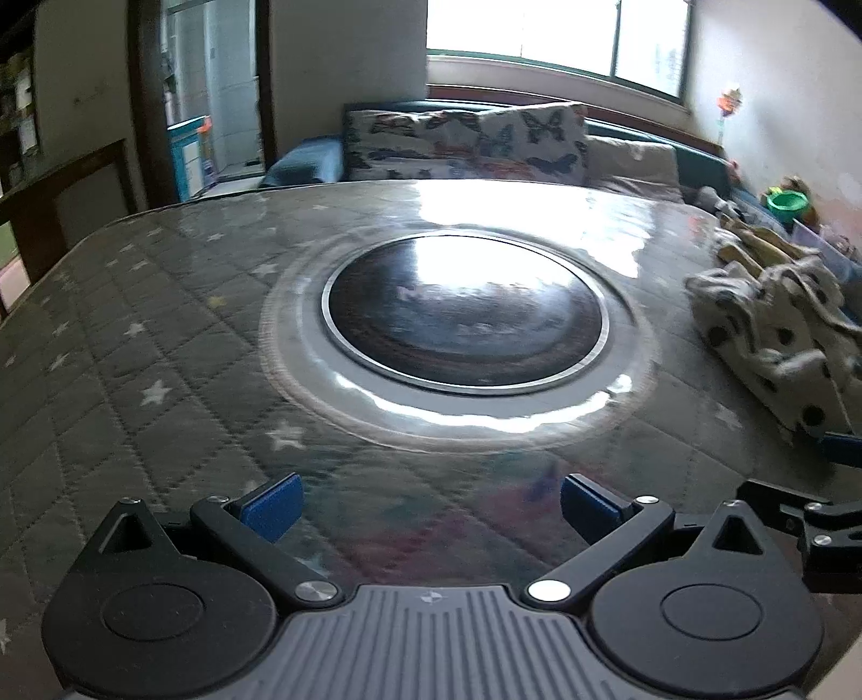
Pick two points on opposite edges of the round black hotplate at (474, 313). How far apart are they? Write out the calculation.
Actual size ≈ 21.8 cm
Edge pixels: (322, 303), (608, 323)
Size in pixels = √((608 − 322)² + (323 − 303)²) = 287 px
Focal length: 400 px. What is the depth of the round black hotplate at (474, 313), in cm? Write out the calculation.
Depth = focal length × actual size / size in pixels = 400 × 21.8 / 287 = 30.4 cm
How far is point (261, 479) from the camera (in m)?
0.174
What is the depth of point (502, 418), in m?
0.212
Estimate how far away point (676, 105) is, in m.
1.993
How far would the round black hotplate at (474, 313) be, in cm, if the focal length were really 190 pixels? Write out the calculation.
Depth = focal length × actual size / size in pixels = 190 × 21.8 / 287 = 14.4 cm
